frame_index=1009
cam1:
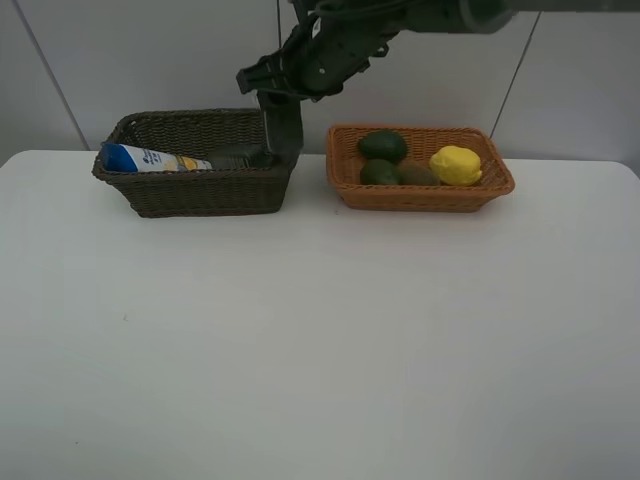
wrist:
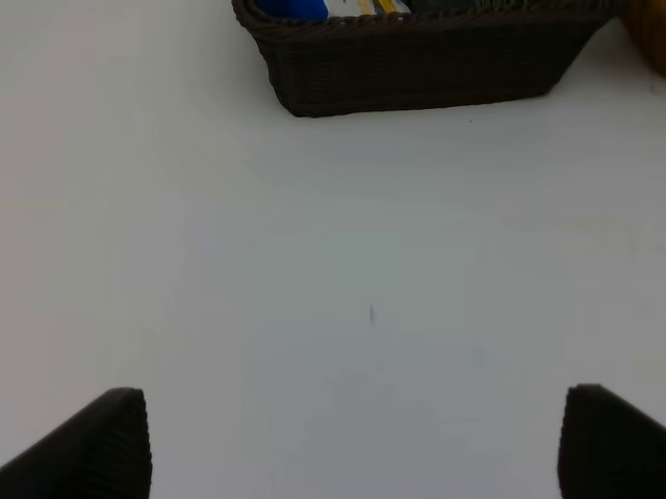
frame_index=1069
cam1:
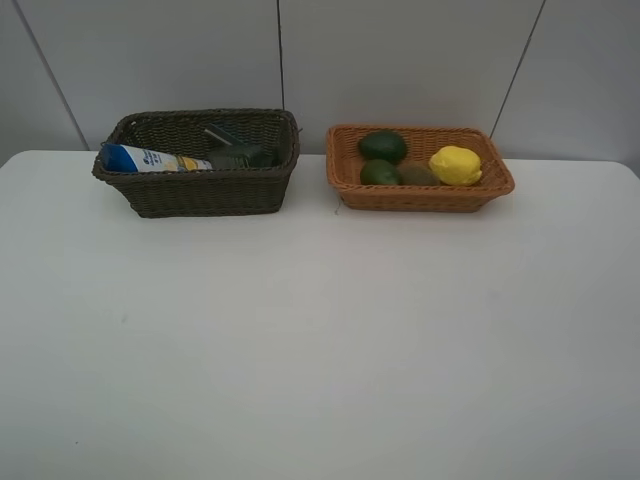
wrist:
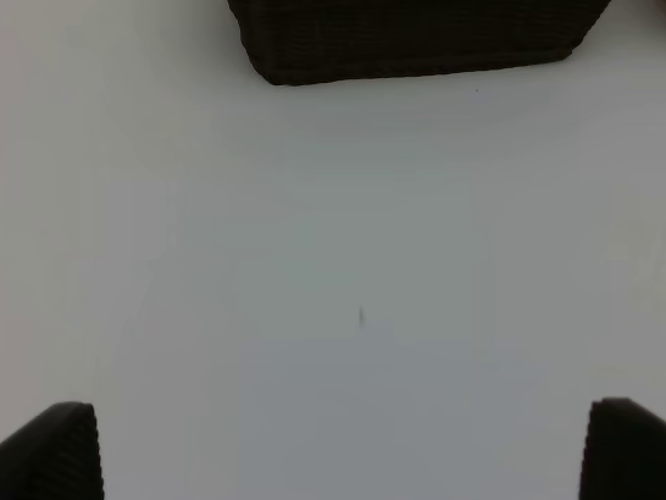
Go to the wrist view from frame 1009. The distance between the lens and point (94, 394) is 37 cm.
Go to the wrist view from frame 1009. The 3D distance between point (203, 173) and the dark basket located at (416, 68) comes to 18 cm.
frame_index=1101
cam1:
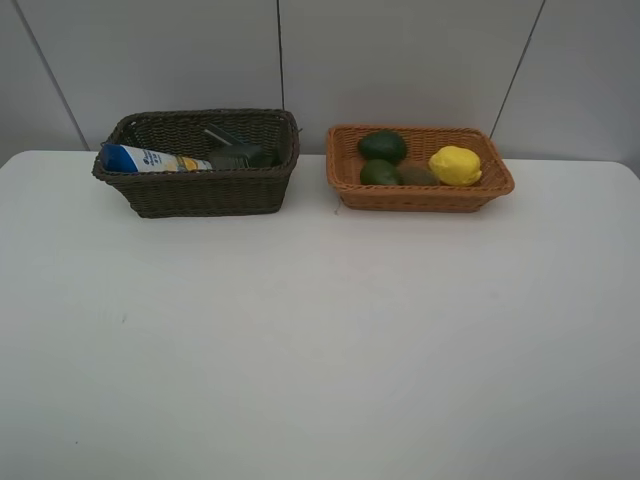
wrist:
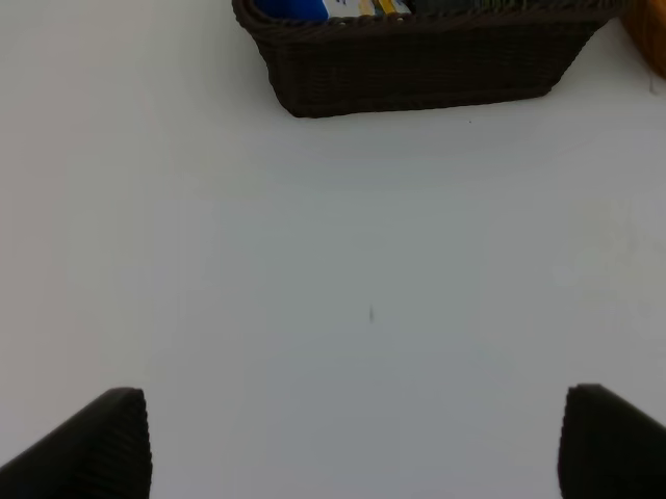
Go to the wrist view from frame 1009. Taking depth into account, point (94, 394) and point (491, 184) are 31 cm apart.
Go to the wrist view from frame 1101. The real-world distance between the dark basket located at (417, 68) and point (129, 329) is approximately 28 cm.
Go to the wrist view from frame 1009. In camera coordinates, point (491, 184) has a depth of 49 cm.
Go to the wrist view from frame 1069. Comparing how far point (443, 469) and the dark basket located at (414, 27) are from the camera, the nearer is point (443, 469).
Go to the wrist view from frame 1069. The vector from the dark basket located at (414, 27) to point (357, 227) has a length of 14 cm.
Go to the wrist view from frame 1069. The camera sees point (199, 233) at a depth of 44 cm.
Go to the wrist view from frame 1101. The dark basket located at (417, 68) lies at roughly 48 cm from the camera.
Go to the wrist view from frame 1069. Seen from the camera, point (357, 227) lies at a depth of 45 cm.
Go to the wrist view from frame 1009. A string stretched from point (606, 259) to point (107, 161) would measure 37 cm.
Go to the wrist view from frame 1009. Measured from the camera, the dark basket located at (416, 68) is 48 cm away.
